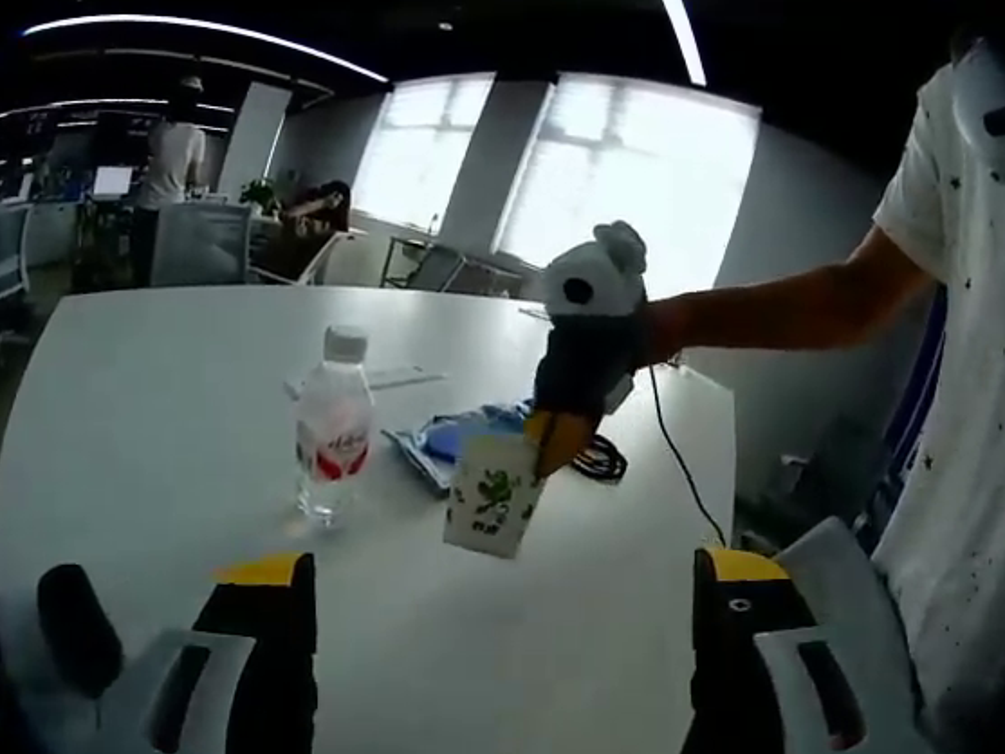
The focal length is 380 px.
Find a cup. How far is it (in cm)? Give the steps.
Pixel: (491, 495)
Edge pixels: (478, 551), (512, 431)
Span in the image = sqrt((512 - 478)^2 + (551 - 431)^2) = 125 px
Real span ≈ 8.5 cm
Distance from the camera = focal length * real span / span in the image = 380 * 8.5 / 125 = 25.8 cm
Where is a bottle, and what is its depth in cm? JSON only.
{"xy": [334, 430], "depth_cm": 25.4}
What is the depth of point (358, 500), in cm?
34.2
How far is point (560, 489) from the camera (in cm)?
48.0
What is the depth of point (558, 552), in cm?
36.8
